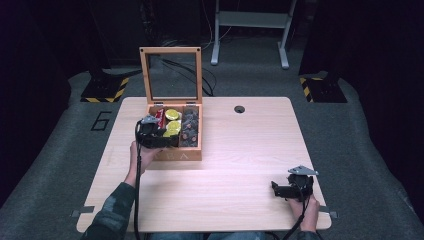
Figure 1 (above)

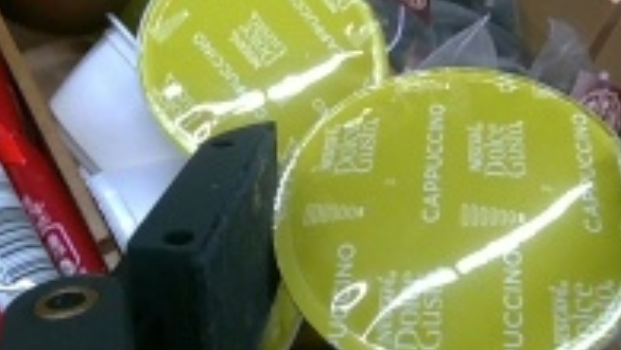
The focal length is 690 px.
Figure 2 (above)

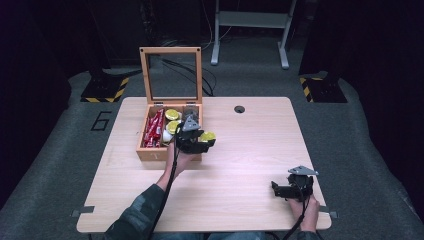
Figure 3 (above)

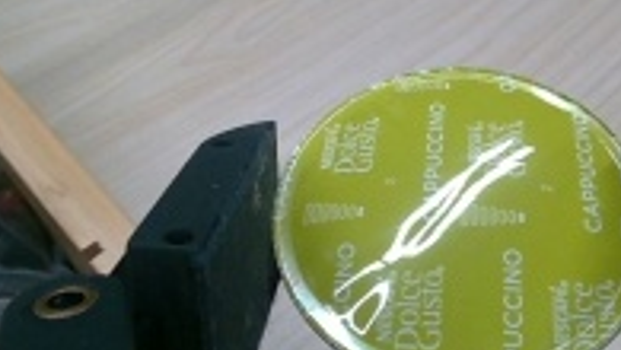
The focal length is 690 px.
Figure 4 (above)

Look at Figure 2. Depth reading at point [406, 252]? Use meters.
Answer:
0.079
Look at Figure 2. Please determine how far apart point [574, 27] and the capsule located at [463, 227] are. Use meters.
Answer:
0.131
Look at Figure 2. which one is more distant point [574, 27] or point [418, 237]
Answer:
point [574, 27]
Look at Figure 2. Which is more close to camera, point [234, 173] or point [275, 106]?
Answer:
point [234, 173]
